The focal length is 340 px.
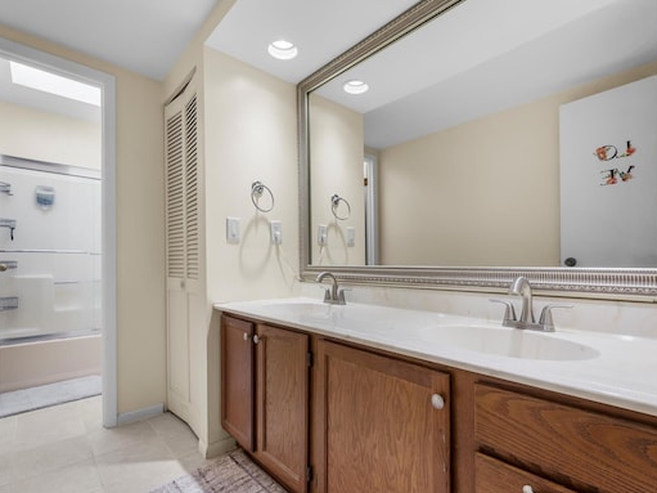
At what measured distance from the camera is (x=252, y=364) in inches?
61.4

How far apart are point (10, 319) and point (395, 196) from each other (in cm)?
336

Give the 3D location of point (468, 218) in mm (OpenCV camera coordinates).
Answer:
(583, -116, 1428)

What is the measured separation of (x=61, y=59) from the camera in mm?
2028

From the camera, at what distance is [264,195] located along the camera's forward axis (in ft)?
6.72

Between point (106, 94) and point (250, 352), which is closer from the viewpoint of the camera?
point (250, 352)

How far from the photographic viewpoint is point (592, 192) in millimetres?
1105

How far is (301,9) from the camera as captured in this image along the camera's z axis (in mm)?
1609

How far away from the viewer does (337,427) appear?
1.15m

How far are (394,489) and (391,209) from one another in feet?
3.91

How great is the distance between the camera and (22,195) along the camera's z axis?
299cm

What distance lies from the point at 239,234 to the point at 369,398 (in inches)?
48.0

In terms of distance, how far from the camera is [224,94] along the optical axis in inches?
75.2

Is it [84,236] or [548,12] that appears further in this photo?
[84,236]

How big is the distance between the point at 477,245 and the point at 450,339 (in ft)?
1.37

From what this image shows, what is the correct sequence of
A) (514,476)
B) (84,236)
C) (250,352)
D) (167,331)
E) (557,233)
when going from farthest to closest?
(84,236) → (167,331) → (250,352) → (557,233) → (514,476)

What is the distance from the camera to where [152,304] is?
232 cm

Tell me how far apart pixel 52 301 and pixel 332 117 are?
304cm

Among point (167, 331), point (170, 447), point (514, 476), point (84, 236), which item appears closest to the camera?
point (514, 476)

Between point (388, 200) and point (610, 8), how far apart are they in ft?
3.31

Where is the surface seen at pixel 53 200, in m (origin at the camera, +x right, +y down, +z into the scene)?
(-2.56, -0.43, 3.14)

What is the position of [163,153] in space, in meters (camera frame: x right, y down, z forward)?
(-1.17, -0.65, 2.40)

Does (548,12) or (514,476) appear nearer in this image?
(514,476)
